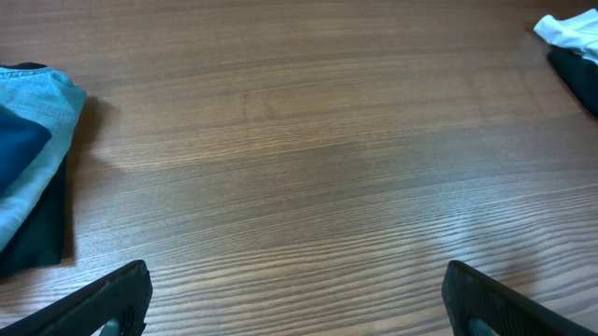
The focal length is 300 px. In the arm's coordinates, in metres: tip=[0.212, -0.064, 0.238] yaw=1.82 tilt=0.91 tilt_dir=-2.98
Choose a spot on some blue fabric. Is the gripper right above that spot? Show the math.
Blue fabric: at (42, 97)
Spot straight below the gripper: (271, 303)
Error right in the image ≈ -0.258 m
Error up in the image ≈ 0.199 m
Image right, in the arm's axes = (cos(yaw), sin(yaw)) = (cos(1.82), sin(1.82)) = (-0.247, 0.969)
Image up, in the arm's axes = (-sin(yaw), cos(yaw)) = (-0.969, -0.247)
Move = error right × image right + error up × image up = -0.258 × (-0.247, 0.969) + 0.199 × (-0.969, -0.247) = (-0.129, -0.299) m
Target = tip + move = (0.212, -0.064) + (-0.129, -0.299) = (0.083, -0.363) m
Length of the move = √((-0.129)² + (-0.299)²) = 0.326 m
Lined up (within 0.02 m)? 0.326 ≥ 0.02, so no
